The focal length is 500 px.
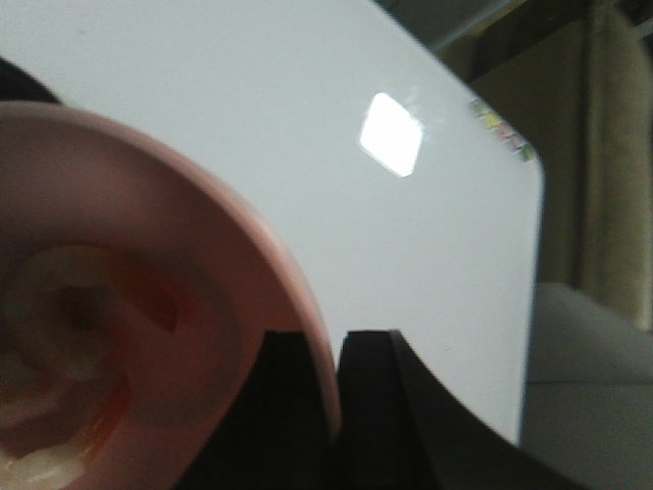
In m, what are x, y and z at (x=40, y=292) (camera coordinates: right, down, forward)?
(-0.086, 0.018, 0.155)

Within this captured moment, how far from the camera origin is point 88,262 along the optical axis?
0.154 metres

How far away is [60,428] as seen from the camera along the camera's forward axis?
154 mm

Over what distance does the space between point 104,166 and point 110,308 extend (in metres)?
0.047

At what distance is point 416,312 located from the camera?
543 millimetres

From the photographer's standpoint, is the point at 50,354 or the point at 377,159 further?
the point at 377,159

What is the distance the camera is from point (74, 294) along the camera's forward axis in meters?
0.157

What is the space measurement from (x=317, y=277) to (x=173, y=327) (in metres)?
0.317

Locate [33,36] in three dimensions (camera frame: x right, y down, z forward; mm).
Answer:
(-211, -143, 368)

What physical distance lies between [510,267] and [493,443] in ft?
2.125

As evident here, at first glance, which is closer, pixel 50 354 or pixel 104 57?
pixel 50 354

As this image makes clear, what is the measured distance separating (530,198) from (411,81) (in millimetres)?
267

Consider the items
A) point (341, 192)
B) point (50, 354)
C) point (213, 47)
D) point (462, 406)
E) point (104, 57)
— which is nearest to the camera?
point (462, 406)

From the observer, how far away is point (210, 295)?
0.508 ft

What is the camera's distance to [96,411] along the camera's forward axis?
0.157 meters

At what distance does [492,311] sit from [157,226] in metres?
0.554

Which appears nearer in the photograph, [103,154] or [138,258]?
[103,154]

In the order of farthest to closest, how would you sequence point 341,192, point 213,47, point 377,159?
point 377,159, point 341,192, point 213,47

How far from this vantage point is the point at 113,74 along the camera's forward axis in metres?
0.401

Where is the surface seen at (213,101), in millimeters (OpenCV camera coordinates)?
(-99, -119, 455)

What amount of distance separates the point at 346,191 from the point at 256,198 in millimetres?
112

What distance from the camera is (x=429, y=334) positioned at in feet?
1.788

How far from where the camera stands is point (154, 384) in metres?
0.160
